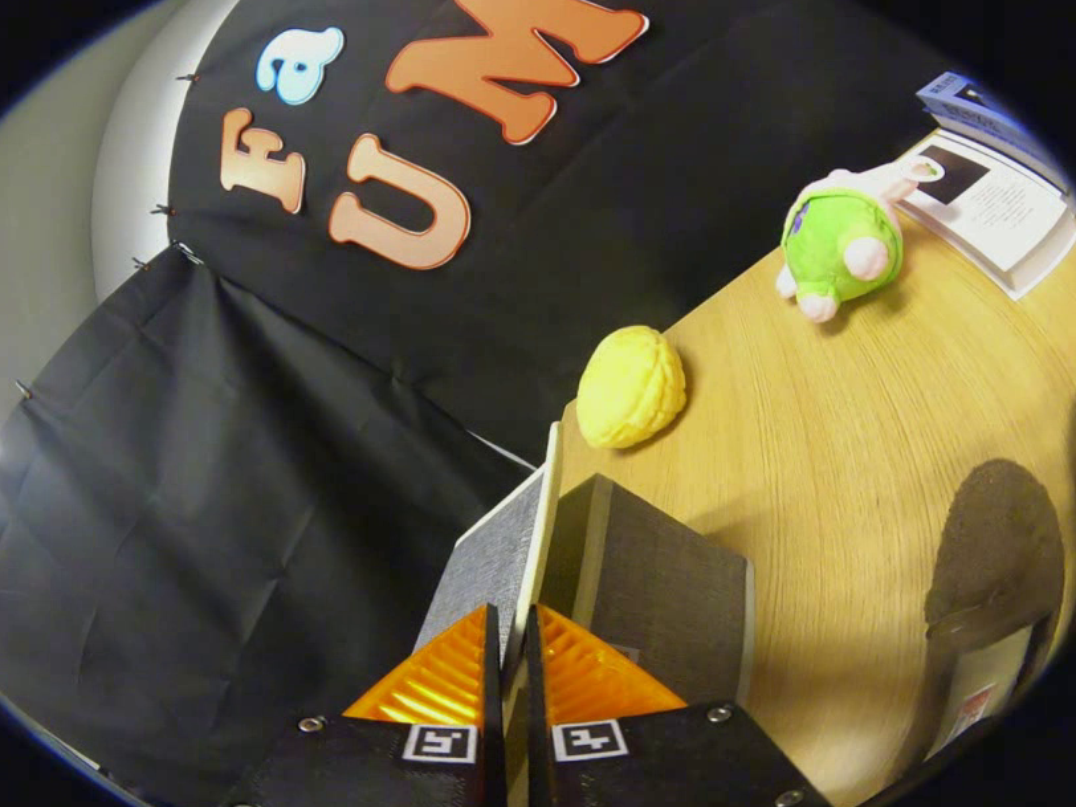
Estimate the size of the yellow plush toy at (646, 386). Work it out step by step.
Actual size ≈ 12.6 cm
Opposite edges: (579, 386), (684, 386)
Size in the image = 684 − 579 = 105 px
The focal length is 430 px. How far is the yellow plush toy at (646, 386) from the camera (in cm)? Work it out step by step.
Depth = focal length × actual size ÷ size in the image = 430 × 12.6 ÷ 105 = 51.6 cm
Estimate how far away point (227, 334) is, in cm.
92.7
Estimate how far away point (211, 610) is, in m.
0.683
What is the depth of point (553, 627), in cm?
11.7
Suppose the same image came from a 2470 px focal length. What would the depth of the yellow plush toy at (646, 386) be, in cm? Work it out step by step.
Depth = focal length × actual size ÷ size in the image = 2470 × 12.6 ÷ 105 = 296.4 cm
